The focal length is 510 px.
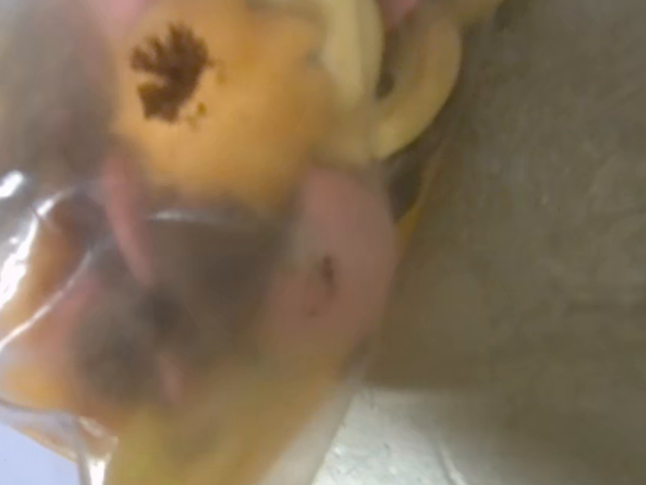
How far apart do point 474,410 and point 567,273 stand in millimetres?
31

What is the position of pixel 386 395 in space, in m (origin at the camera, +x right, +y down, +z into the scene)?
(0.014, 0.034, 0.130)

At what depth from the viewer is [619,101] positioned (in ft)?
0.367

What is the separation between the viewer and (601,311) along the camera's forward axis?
4.51 inches

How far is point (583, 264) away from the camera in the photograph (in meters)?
0.115

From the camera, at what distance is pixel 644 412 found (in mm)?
113

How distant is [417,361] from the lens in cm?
12.7

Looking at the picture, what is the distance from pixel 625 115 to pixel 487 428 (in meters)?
0.060

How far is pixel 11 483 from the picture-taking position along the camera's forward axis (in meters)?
0.191

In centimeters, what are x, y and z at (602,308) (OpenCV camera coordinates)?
(4.8, 1.2, 11.4)

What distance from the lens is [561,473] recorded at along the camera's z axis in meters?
0.118

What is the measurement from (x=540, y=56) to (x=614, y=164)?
0.88 inches

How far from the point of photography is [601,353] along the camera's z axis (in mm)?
115

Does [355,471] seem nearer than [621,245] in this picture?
No

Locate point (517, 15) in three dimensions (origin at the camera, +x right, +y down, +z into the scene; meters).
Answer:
(0.033, -0.038, 0.116)

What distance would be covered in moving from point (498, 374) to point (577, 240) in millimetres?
28

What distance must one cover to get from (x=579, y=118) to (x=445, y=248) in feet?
0.099

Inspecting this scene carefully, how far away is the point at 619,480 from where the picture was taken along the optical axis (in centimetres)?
11.4

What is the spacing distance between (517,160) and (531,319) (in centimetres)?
2.9
